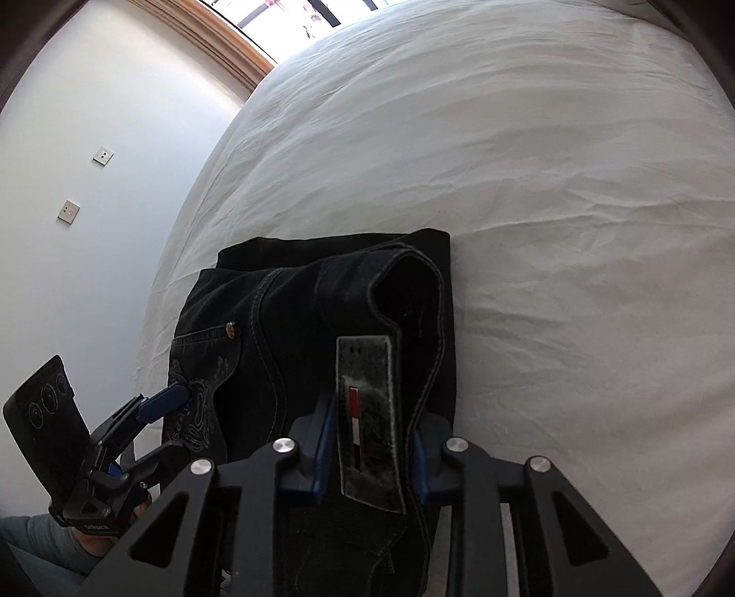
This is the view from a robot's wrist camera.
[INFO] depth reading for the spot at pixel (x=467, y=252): 13.3 cm
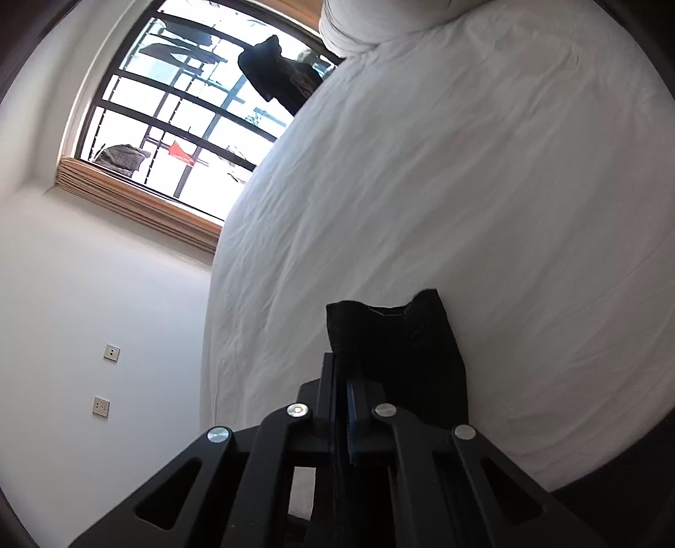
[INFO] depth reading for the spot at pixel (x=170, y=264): 161.8 cm
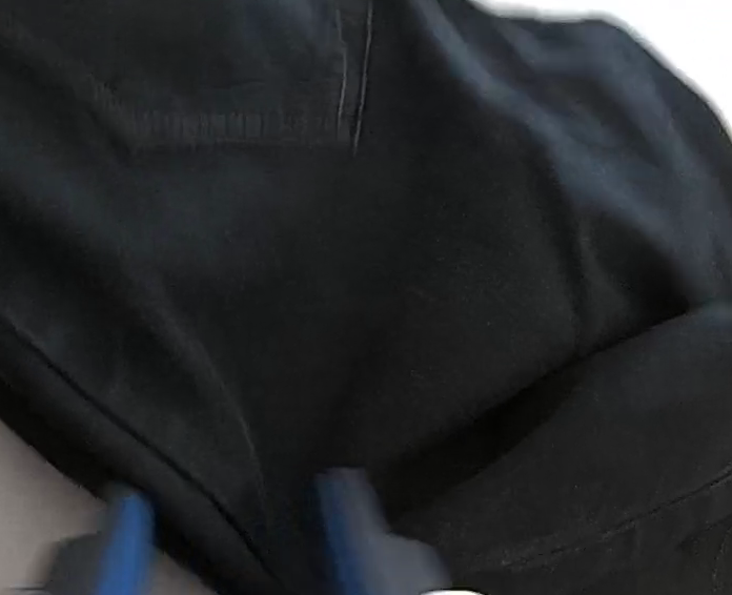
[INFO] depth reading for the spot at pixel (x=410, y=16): 15.8 cm
